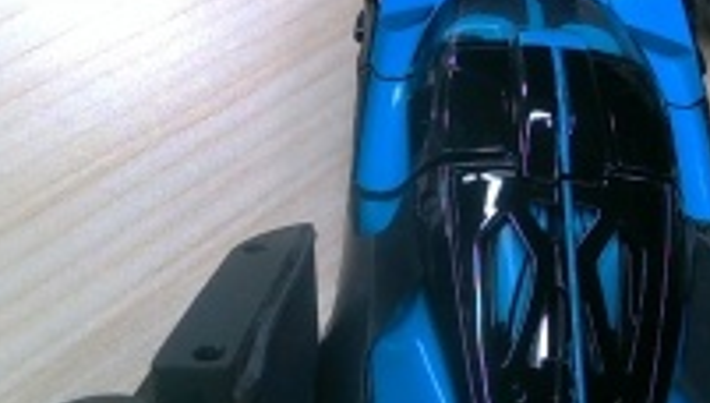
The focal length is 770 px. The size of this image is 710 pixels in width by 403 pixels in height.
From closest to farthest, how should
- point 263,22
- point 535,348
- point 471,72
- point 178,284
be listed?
point 535,348 → point 471,72 → point 178,284 → point 263,22

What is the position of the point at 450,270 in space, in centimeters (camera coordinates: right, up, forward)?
(1.2, -0.8, 9.2)

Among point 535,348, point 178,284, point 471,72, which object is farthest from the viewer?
point 178,284

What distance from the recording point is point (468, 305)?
0.304 feet

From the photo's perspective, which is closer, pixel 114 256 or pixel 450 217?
pixel 450 217

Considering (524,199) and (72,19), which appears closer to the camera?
(524,199)

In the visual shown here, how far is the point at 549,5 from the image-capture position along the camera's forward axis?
13.0 cm

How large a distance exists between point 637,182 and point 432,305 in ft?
0.103

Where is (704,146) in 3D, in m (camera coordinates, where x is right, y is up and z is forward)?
(0.054, 0.009, 0.114)

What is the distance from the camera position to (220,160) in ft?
0.516

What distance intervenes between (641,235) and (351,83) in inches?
3.53

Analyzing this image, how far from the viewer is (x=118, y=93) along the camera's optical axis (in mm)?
168

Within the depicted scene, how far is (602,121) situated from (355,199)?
35 millimetres

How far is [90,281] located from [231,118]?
44mm

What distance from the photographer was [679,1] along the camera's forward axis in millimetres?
140

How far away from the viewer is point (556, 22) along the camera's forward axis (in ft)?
0.400

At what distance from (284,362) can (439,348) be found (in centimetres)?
1.9

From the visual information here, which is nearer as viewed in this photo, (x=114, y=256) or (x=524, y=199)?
(x=524, y=199)

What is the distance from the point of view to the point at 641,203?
0.095m

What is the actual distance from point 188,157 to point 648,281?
0.322 ft

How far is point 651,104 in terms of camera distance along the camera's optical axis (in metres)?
0.108

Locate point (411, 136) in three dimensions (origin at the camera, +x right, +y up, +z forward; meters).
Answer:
(0.008, 0.009, 0.107)

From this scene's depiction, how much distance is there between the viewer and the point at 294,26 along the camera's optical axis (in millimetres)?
179
